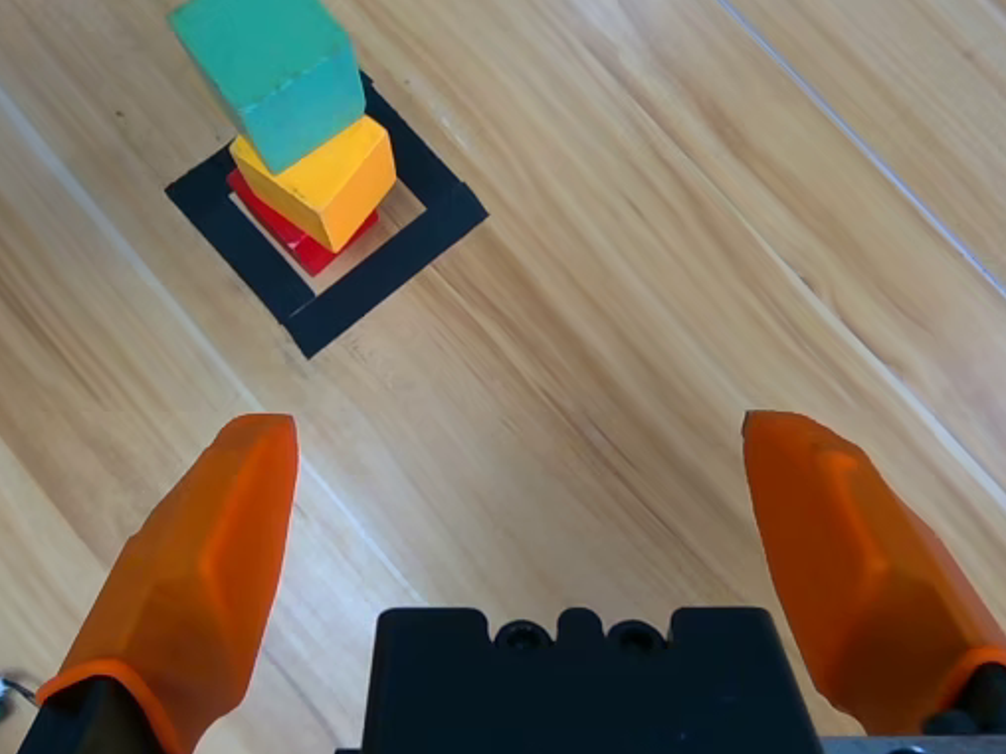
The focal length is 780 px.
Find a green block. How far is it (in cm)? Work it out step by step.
Pixel: (260, 34)
Edges: (219, 96), (335, 20)
Size in the image = sqrt((335 - 219)**2 + (96 - 20)**2) = 139 px
Physical size ~ 4.1 cm
Distance from the camera = focal length * physical size / size in the image = 780 * 4.1 / 139 = 23.0 cm
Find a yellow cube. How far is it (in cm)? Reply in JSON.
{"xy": [329, 190], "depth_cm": 26.3}
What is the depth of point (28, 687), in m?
0.310
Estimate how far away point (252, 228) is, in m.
0.342
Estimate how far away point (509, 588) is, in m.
0.323
